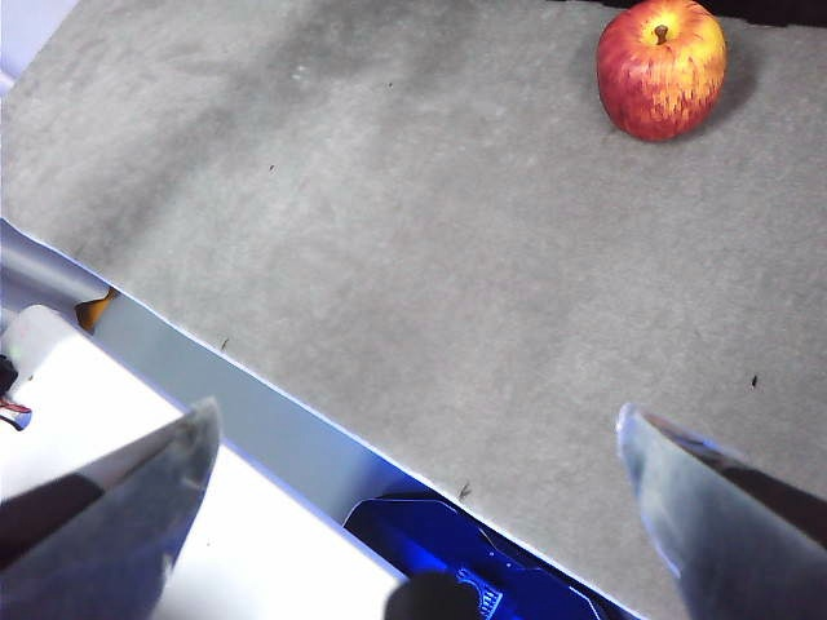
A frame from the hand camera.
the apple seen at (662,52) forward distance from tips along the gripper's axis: 23 cm
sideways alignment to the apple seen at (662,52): Right 13 cm
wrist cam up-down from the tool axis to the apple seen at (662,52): Up 9 cm
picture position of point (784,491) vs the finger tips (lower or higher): Lower
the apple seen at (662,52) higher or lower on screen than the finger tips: Higher
